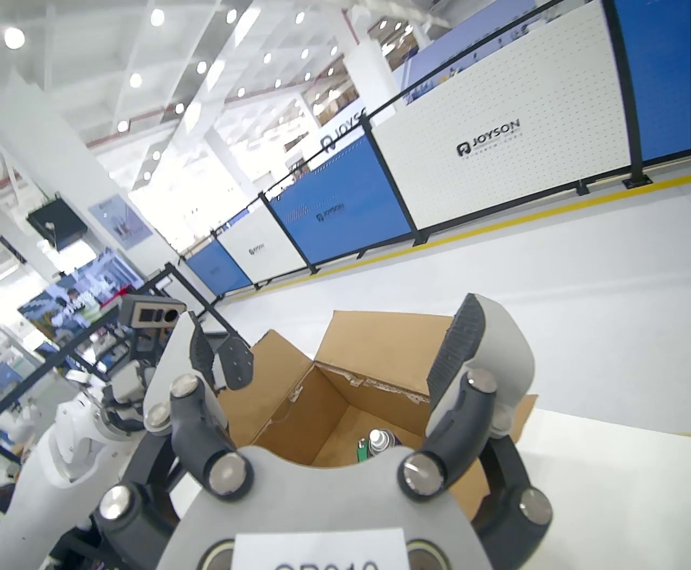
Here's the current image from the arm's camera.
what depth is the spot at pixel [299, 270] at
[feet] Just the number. 12.2
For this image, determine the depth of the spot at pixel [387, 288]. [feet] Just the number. 7.0
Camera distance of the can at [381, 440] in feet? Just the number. 1.1
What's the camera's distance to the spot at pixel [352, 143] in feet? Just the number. 7.1
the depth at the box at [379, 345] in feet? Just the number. 1.4
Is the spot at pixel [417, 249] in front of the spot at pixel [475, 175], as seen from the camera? No
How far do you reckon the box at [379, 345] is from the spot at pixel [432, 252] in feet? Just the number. 6.3
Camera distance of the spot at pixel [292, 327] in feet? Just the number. 8.2
